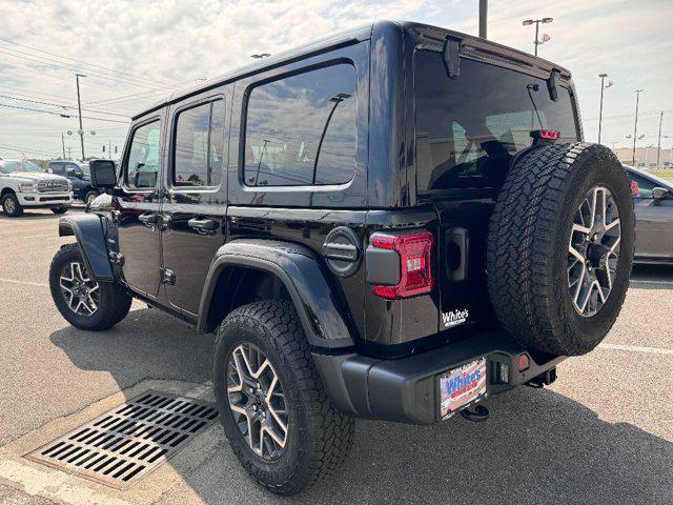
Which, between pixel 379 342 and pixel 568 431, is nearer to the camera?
pixel 379 342

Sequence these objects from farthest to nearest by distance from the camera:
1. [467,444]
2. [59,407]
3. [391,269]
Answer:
1. [59,407]
2. [467,444]
3. [391,269]

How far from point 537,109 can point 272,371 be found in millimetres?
1968

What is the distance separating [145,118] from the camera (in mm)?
3910

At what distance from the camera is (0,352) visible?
14.3 feet

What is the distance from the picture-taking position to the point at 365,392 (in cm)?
205

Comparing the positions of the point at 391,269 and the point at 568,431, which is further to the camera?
the point at 568,431

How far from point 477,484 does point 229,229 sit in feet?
5.81

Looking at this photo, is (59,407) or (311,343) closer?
(311,343)

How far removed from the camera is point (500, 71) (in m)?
2.55

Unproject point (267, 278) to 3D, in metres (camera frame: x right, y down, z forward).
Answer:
(-0.37, 0.14, 2.79)

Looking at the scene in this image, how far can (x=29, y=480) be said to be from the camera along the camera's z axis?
101 inches

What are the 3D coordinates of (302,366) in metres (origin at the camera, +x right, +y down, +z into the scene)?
(-0.15, 0.49, 2.22)

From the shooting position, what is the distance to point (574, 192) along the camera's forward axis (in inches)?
82.2

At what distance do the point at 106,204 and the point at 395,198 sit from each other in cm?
317

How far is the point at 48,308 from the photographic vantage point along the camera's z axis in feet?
18.7

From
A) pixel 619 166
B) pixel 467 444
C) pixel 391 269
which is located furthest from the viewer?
pixel 467 444

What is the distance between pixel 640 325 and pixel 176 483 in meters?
4.17

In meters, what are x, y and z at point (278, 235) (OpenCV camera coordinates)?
(-0.28, -0.08, 2.47)

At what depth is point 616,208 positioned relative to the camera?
8.01 ft

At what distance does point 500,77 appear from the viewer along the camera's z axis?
2555mm

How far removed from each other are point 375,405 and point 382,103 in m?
1.19

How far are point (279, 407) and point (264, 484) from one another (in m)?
0.36
